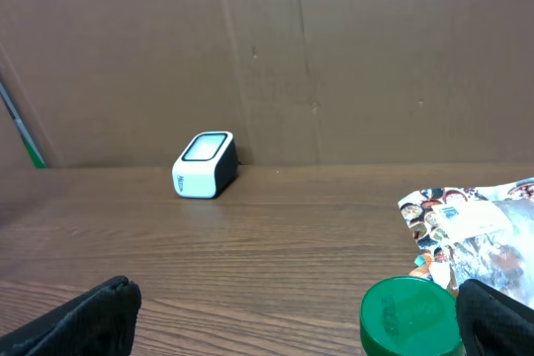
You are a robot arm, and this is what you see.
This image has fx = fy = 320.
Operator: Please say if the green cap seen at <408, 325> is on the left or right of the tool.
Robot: Right, I think.
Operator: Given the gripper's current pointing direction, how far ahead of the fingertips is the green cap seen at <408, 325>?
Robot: 0.071 m ahead.
